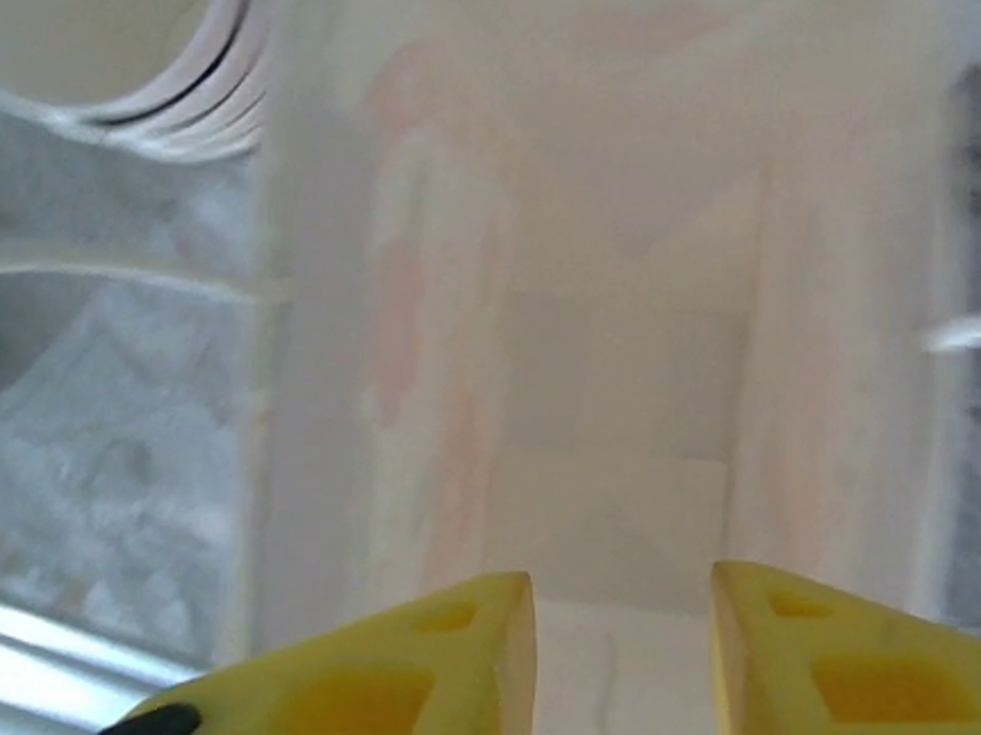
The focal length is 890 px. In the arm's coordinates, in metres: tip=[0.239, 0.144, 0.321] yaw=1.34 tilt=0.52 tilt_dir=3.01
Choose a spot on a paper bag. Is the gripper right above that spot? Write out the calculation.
Paper bag: pixel (615, 255)
Spot straight below the gripper: (664, 405)
Gap right in the picture ~ -0.019 m
Gap up in the picture ~ 0.066 m
Picture right, in the arm's axes = (cos(yaw), sin(yaw)) = (cos(1.34), sin(1.34)) = (0.229, 0.973)
Picture up, in the arm's axes = (-sin(yaw), cos(yaw)) = (-0.973, 0.229)
Move = gap right * picture right + gap up * picture up = -0.019 * (0.229, 0.973) + 0.066 * (-0.973, 0.229) = (-0.069, -0.003) m
New position = tip + move = (0.239, 0.144) + (-0.069, -0.003) = (0.170, 0.141) m
Length of the move = sqrt((-0.069)**2 + (-0.003)**2) = 0.069 m
Lined up (within 0.02 m)? 0.069 >= 0.02, so no
